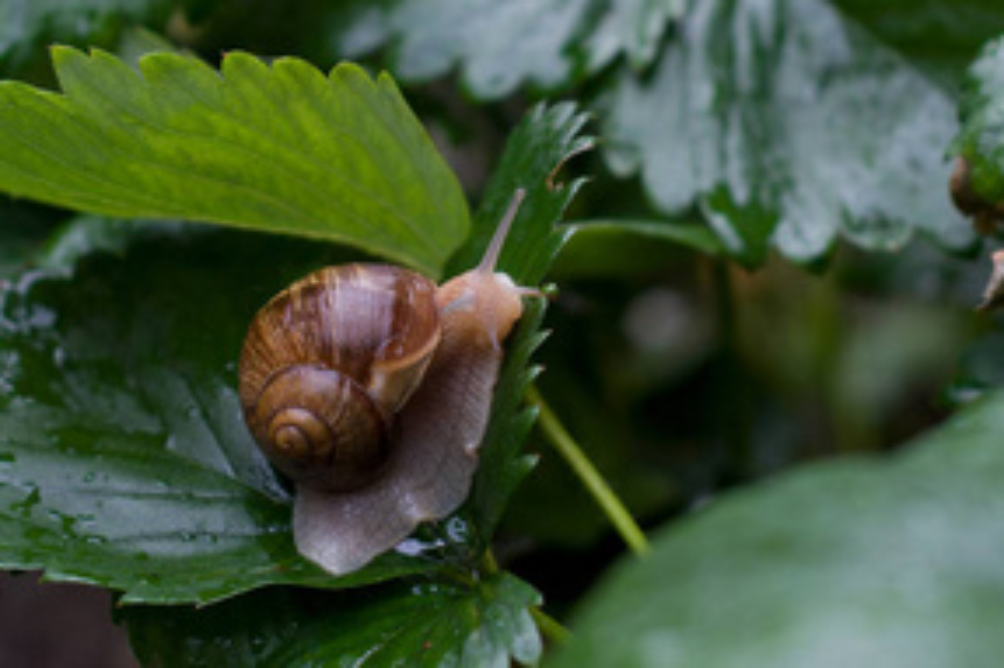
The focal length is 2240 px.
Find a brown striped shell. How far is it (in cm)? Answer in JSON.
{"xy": [337, 368], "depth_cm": 29.0}
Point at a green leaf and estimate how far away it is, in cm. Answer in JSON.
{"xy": [169, 414], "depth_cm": 29.7}
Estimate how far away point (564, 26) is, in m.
0.339
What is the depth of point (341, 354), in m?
0.290
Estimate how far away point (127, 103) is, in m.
0.277
